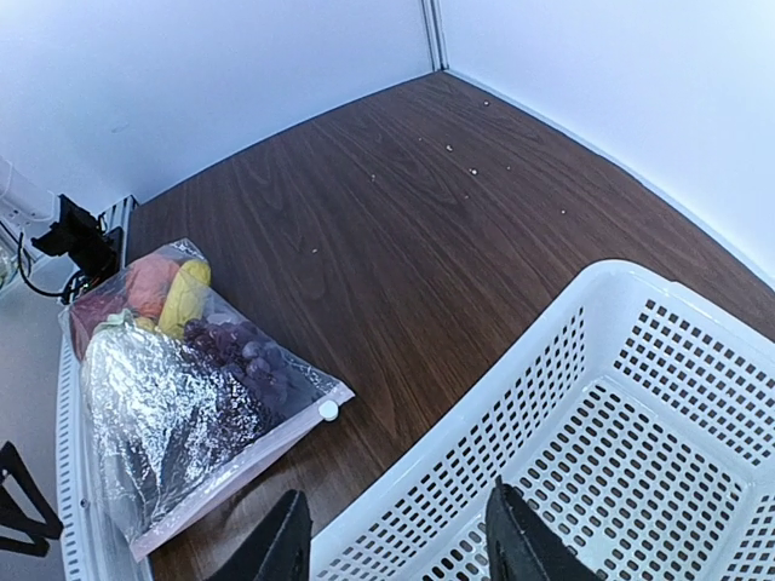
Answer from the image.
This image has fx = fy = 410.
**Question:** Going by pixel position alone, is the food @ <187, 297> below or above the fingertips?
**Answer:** above

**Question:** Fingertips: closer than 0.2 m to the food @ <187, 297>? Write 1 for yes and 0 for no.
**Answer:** 0

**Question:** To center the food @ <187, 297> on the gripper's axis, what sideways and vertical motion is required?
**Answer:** 0.218 m to the left and 0.079 m down

